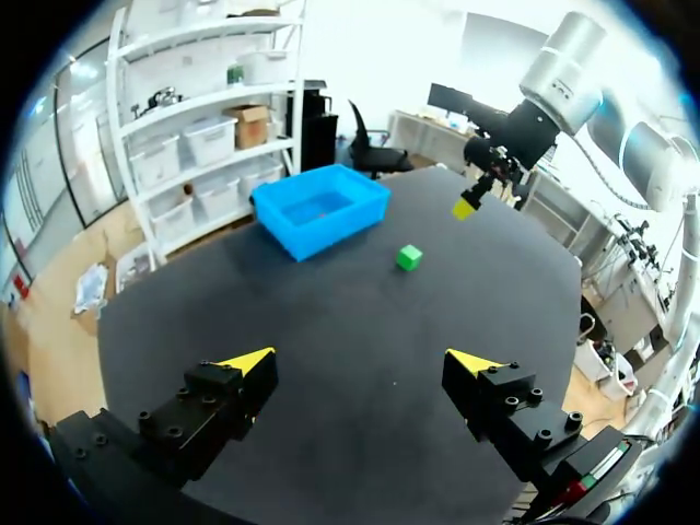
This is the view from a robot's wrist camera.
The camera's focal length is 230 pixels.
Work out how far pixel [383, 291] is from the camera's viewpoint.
36.1 centimetres
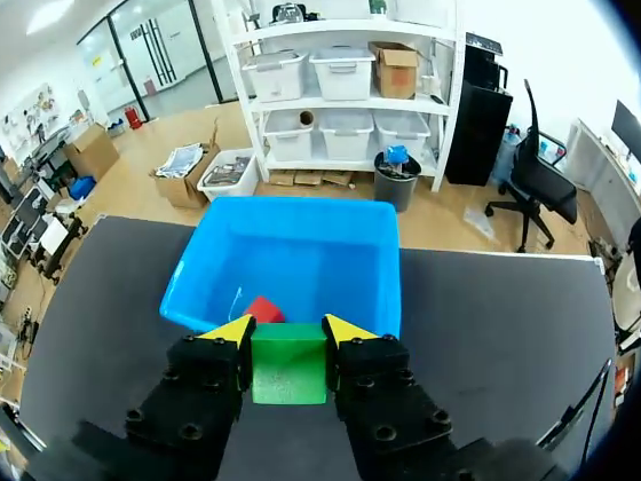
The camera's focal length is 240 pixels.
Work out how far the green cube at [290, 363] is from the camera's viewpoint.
9.2 centimetres
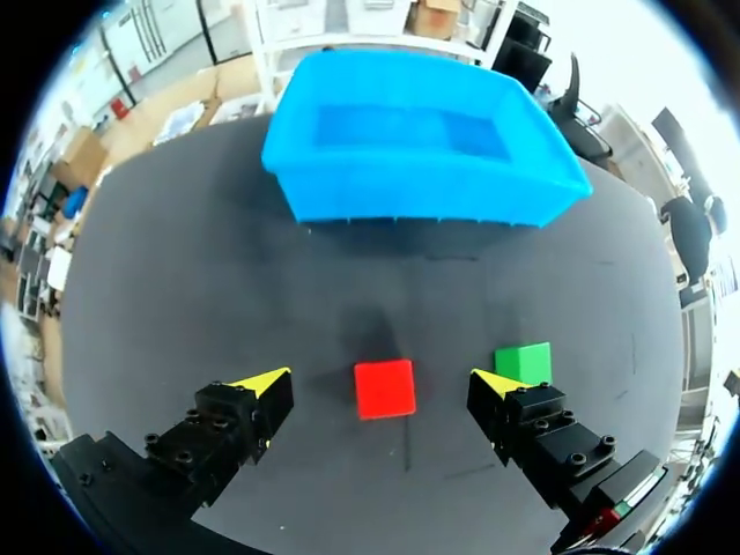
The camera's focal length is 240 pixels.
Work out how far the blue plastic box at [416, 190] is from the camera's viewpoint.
14.3 centimetres
